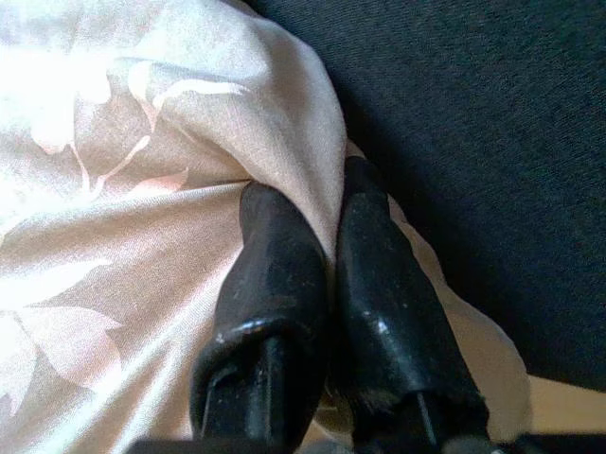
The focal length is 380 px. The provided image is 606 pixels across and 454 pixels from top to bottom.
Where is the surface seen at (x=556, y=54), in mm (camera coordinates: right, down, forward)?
(73, -49, 110)

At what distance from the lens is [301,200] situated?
2.68 inches

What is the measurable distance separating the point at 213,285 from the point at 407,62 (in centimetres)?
9.9

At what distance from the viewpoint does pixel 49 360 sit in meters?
0.098

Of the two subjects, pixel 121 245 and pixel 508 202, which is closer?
pixel 121 245

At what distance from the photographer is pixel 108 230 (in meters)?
0.099

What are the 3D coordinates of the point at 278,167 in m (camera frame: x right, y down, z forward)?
(-0.005, -0.010, 0.071)

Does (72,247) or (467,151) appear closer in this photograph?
(72,247)

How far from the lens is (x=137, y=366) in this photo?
0.092 m

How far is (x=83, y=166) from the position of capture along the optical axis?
0.102m

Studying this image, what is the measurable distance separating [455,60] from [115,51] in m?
0.104

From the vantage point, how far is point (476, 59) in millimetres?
122

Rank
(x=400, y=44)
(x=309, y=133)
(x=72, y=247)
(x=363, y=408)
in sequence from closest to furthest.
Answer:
(x=363, y=408)
(x=309, y=133)
(x=72, y=247)
(x=400, y=44)

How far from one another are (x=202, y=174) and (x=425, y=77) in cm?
8.6

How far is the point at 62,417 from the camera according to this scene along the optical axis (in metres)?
0.093

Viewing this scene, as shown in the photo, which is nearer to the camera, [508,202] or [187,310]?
[187,310]

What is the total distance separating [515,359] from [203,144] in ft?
0.410

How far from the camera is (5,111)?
0.366 ft

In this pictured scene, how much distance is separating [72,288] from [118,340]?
19 mm

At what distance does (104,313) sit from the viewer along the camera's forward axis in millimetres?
98

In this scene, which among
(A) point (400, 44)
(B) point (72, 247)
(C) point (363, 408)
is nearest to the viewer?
(C) point (363, 408)

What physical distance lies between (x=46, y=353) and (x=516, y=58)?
0.515ft

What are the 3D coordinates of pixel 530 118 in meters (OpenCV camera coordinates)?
(0.072, -0.033, 0.121)
